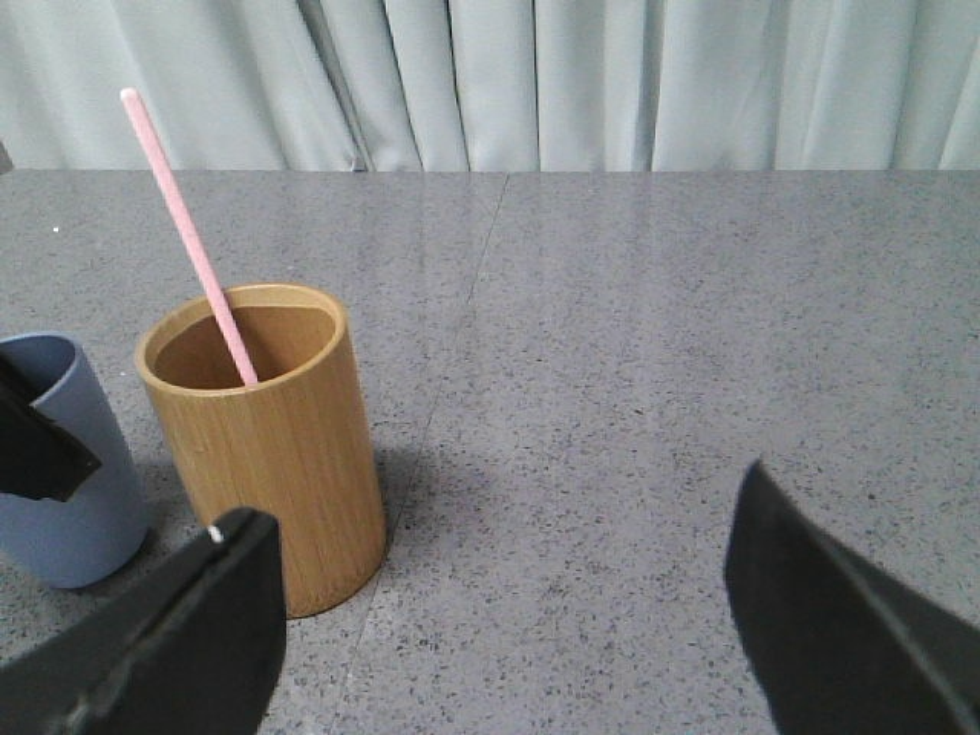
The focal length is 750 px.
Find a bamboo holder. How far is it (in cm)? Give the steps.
Pixel: (276, 446)
Endpoints: (184, 485), (365, 413)
Span in the image = √((365 − 184)² + (485 − 413)²) = 195 px
Physical span ≈ 7.7 cm
Distance = focal length × physical span / span in the image = 750 × 7.7 / 195 = 29.6 cm
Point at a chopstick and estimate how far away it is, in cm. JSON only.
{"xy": [187, 235], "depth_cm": 31.7}
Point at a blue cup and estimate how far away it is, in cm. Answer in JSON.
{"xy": [80, 536], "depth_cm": 33.9}
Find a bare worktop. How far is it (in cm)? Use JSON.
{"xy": [688, 339], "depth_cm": 50.4}
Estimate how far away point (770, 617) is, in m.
0.10
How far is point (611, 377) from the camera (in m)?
0.47
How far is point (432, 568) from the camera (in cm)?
36.2
